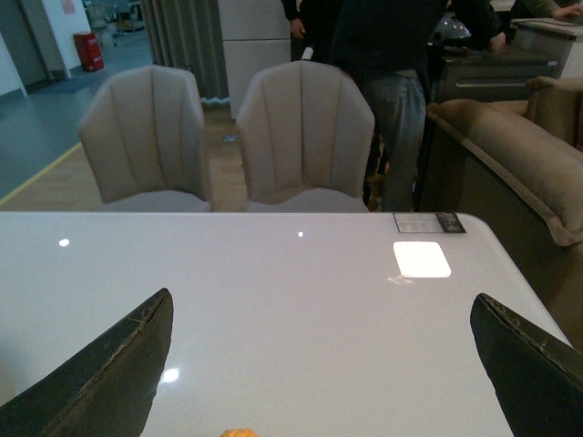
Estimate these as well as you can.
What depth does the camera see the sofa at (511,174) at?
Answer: 1132 millimeters.
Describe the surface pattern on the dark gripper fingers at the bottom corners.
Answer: They are covered in fine parallel ridges or lines.
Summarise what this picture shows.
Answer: A mostly bare pale table is seen between two dark gripper fingers, with two chairs behind it, a brown padded seat to the right and people standing in the background.
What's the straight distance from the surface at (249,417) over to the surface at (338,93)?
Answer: 975 millimeters.
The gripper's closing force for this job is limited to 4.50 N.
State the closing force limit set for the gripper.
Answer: The closing force limit is 4.50 N.
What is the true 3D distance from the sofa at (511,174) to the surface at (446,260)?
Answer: 639 millimeters.
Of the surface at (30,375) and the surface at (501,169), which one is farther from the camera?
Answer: The surface at (501,169).
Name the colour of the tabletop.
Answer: The tabletop is white or very pale grey.
